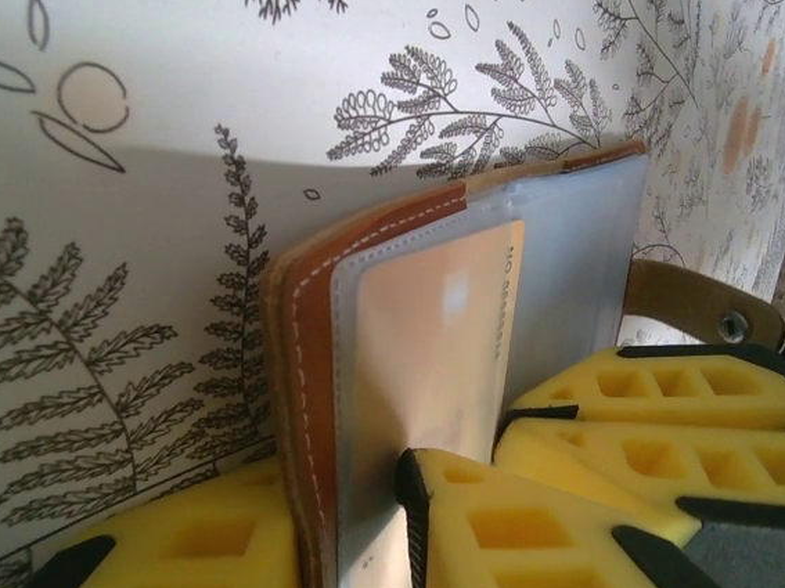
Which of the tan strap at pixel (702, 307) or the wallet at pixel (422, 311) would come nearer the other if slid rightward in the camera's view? the wallet
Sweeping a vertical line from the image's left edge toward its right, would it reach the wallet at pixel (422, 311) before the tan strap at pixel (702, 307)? yes
